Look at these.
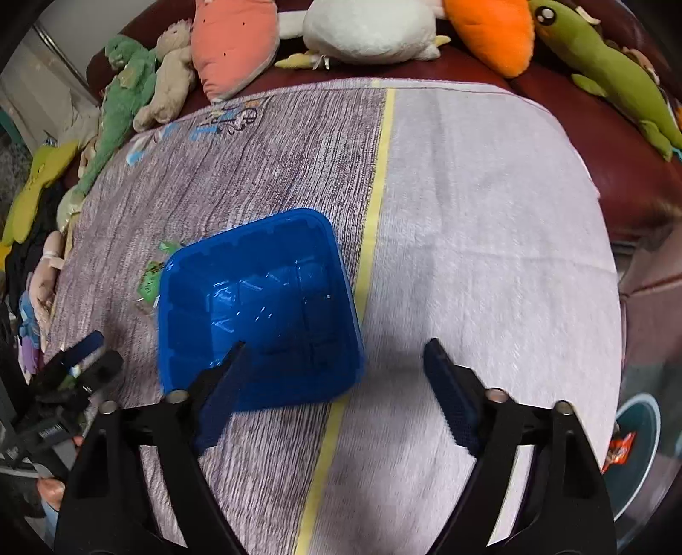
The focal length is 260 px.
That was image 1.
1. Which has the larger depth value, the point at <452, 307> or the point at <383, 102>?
It would be the point at <383, 102>.
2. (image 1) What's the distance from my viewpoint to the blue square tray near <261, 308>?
It's 0.209 m away.
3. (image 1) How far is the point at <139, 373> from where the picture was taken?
Looks like 0.213 m.
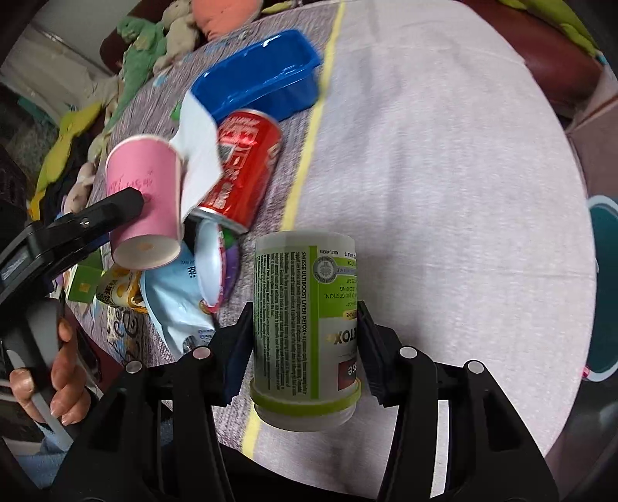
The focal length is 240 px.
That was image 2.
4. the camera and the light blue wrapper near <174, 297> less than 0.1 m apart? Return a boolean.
False
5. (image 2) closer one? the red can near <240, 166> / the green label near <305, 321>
The green label is nearer the lens.
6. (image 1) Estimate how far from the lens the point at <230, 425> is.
It's roughly 0.179 m from the lens.
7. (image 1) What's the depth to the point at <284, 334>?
Depth: 0.197 m.
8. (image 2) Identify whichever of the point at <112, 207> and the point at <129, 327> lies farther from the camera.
The point at <129, 327> is further away.
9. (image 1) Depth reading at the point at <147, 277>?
The depth is 0.200 m.
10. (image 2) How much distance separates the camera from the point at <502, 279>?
That's 0.113 m.
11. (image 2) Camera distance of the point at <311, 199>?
0.176 m, roughly.
